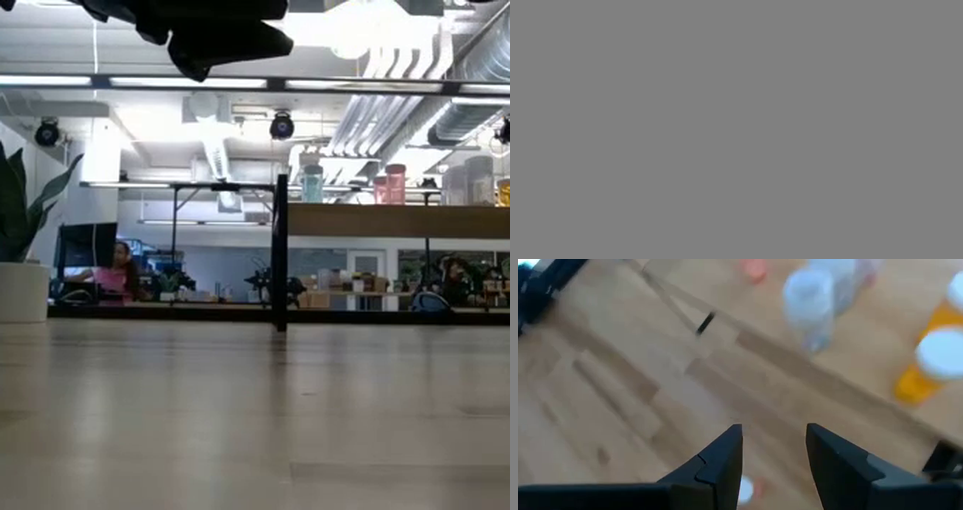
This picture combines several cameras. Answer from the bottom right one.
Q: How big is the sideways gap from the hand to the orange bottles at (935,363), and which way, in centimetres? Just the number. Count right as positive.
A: 7.5
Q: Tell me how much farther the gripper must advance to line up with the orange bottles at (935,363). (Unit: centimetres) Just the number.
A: 1.5
